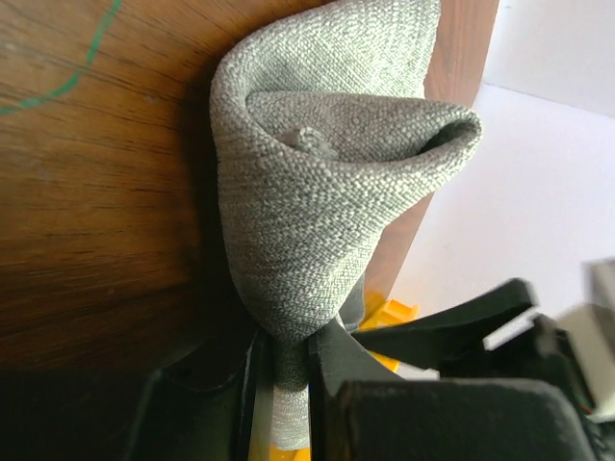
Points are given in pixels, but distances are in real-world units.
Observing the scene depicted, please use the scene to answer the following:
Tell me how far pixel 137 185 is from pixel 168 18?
2.9cm

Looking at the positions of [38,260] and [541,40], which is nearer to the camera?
[38,260]

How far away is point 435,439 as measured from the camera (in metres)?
0.030

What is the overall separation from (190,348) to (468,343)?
19.9cm

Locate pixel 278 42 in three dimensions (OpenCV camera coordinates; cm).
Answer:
(-0.7, -4.5, 8.9)

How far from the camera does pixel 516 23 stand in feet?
1.687

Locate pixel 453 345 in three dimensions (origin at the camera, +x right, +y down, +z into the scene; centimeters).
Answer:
(9.9, 7.7, 25.0)

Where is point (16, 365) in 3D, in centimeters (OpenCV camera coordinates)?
(-4.8, 2.2, 6.2)

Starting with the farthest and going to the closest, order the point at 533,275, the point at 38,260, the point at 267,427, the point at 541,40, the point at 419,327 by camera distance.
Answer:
the point at 533,275, the point at 541,40, the point at 419,327, the point at 267,427, the point at 38,260

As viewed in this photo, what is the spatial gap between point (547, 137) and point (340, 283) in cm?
79.1

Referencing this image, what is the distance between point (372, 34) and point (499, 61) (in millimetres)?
644

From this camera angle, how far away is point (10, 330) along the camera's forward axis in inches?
2.30

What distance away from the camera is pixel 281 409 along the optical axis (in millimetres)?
130

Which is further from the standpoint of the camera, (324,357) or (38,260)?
(324,357)

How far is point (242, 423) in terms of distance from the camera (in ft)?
0.224

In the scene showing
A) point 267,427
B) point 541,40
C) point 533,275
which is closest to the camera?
point 267,427

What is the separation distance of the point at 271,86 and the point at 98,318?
6.6 cm

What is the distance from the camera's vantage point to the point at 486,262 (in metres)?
0.746

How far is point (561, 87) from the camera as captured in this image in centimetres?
61.6

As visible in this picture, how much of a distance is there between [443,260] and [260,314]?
0.736m

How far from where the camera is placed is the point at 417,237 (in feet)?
2.611

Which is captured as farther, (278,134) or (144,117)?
(278,134)

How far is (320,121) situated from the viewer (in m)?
0.089
